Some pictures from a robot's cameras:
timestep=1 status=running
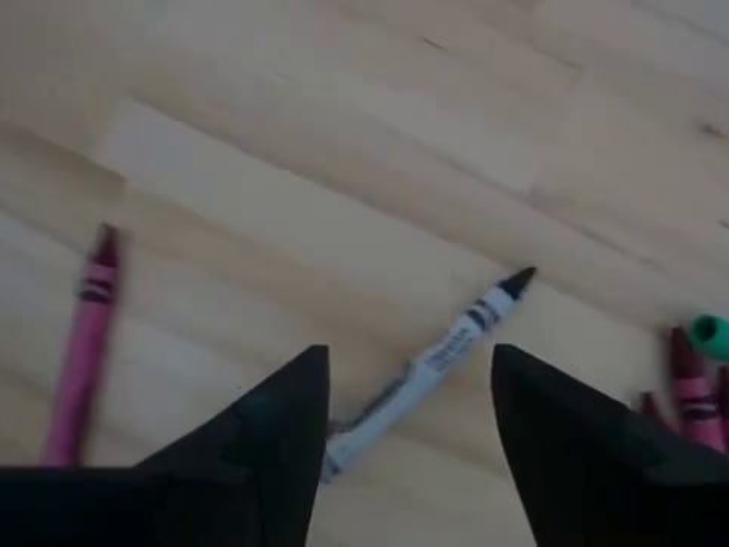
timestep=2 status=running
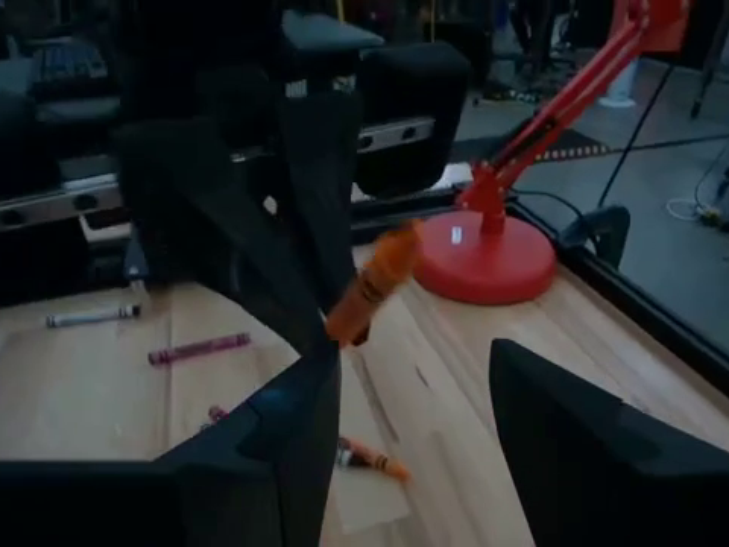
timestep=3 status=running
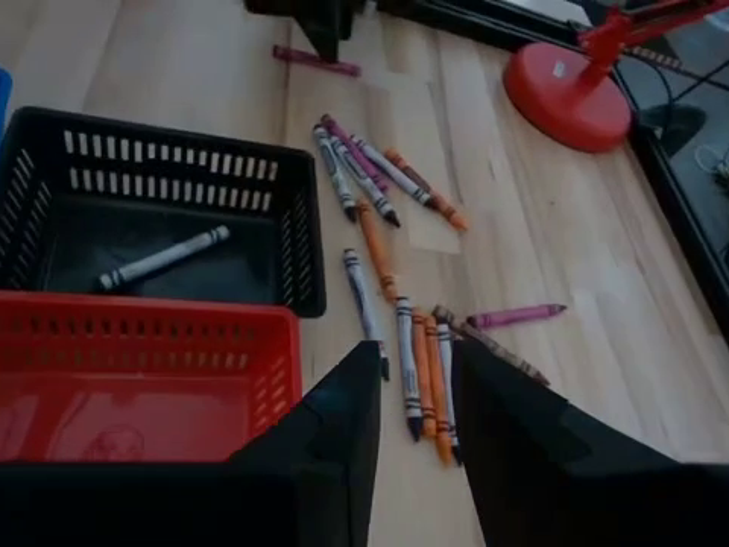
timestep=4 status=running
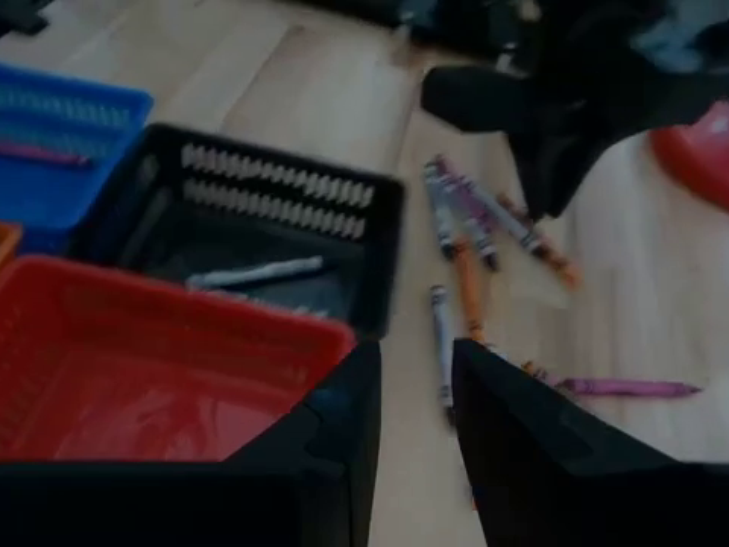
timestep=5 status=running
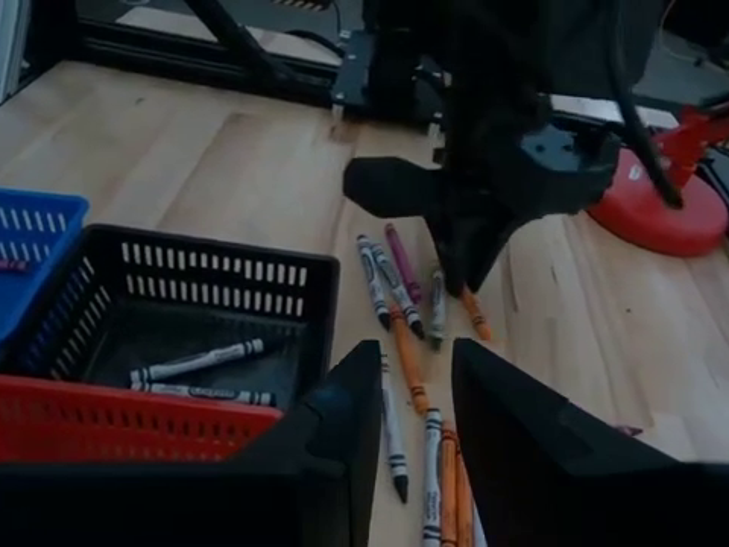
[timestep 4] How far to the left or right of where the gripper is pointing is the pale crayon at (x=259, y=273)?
Left: 7.5 cm
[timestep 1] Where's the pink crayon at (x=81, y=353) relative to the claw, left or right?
Left
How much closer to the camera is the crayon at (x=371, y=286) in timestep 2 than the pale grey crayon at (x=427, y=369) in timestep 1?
4.4 cm
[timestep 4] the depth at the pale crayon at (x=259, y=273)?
Around 29.0 cm
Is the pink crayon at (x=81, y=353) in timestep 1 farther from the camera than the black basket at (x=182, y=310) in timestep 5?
No
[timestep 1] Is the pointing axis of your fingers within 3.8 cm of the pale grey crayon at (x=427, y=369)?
Yes
